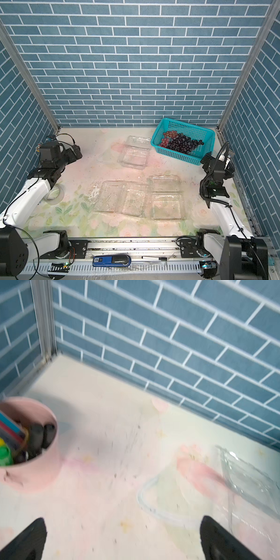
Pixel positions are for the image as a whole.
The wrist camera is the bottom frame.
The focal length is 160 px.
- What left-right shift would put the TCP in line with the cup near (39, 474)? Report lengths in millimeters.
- left 122 mm
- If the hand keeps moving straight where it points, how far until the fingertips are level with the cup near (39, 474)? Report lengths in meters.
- around 0.115 m
